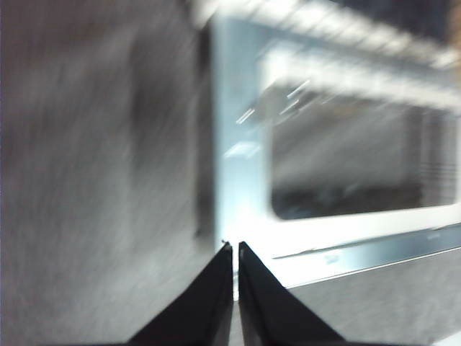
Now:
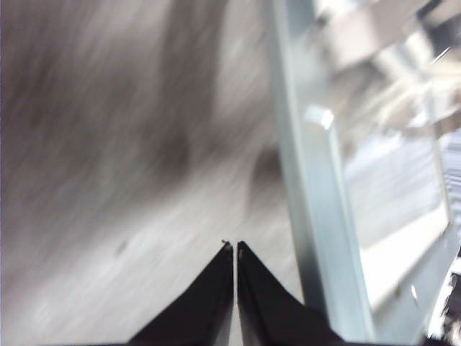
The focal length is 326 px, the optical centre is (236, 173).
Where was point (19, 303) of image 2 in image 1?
[146, 260]
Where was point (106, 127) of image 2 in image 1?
[187, 157]
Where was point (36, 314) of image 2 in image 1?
[156, 269]
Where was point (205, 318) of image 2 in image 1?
on the gripper
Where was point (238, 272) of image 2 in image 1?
on the gripper
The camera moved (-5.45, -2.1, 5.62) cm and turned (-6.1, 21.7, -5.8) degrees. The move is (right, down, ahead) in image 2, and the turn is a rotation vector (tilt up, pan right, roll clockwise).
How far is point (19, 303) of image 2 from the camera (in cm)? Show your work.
Same point in image 1: (146, 260)
Lens distortion: small
With the camera's turn undone = (146, 260) rotated by (6.1, -21.7, 5.8) degrees = (-15, 219)
Shift in y = 219 - 303 = -84 px
Pixels from centre = 219 - 173 = 46 px
Depth = (focal length * move down - pixels from centre * move ahead) / shift = (326 * (-2.1) - 46 * 5.62) / (-84) = (-684.6 - 258.52) / (-84) = -943.12 / (-84) = 11.2 cm
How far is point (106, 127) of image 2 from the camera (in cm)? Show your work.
Same point in image 1: (187, 157)
Lens distortion: small
With the camera's turn undone = (187, 157) rotated by (6.1, -21.7, 5.8) degrees = (49, 104)
Shift in x = 49 - 106 = -57 px
Pixels from centre = 49 - 236 = -187 px
Depth = (focal length * move right - pixels from centre * move ahead) / shift = (326 * (-5.45) - (-187) * 5.62) / (-57) = (-1776.7 - (-1050.94)) / (-57) = -725.76 / (-57) = 12.7 cm
